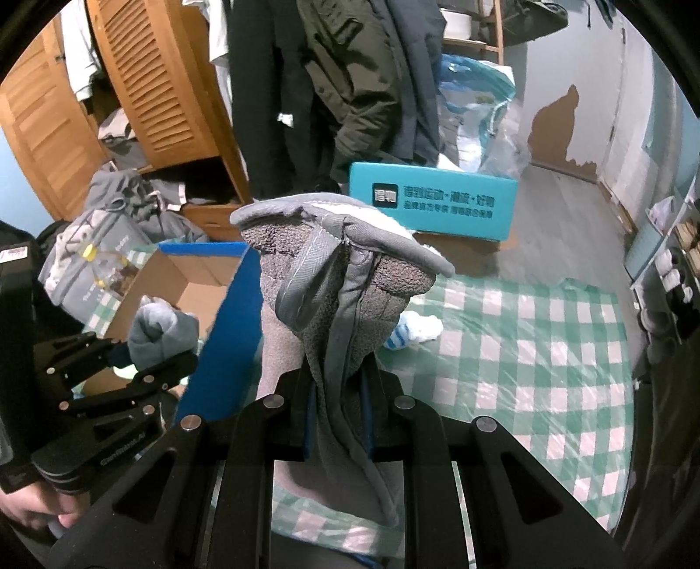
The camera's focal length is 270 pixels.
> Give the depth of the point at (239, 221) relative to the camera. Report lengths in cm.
10.4 centimetres.
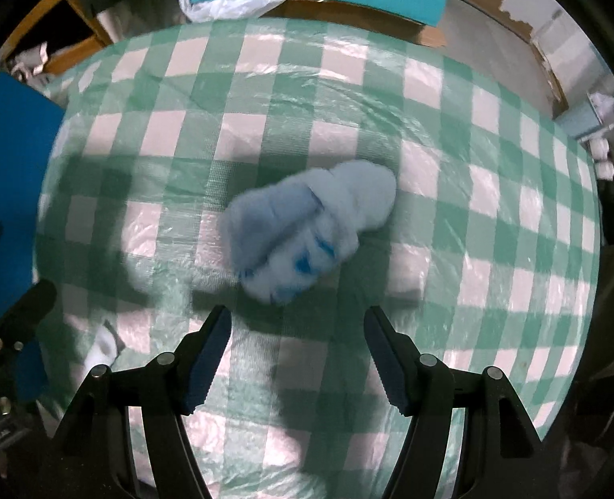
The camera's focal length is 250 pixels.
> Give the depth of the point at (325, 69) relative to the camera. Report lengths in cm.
13.5 centimetres.
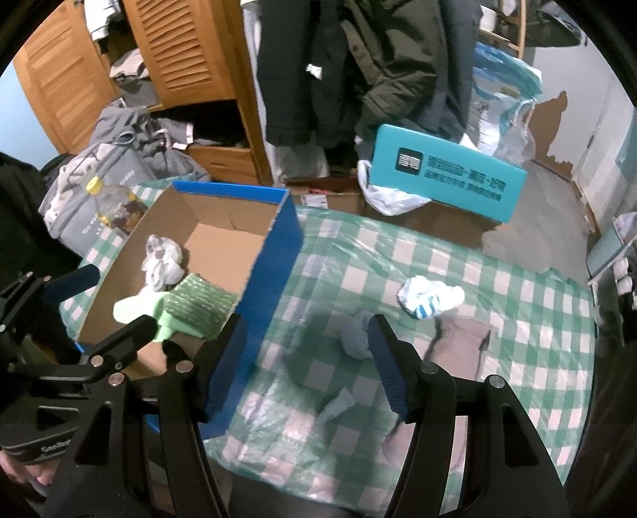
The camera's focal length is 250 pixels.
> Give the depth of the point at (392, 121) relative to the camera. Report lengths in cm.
40.6 centimetres.
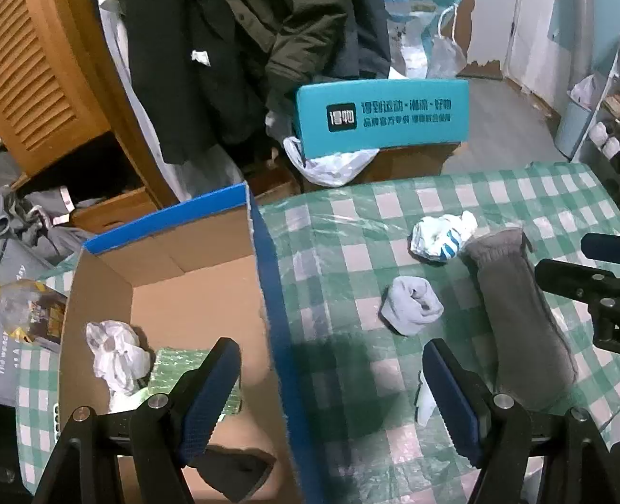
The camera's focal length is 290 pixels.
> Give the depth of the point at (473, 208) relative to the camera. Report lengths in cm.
35.7 centimetres.
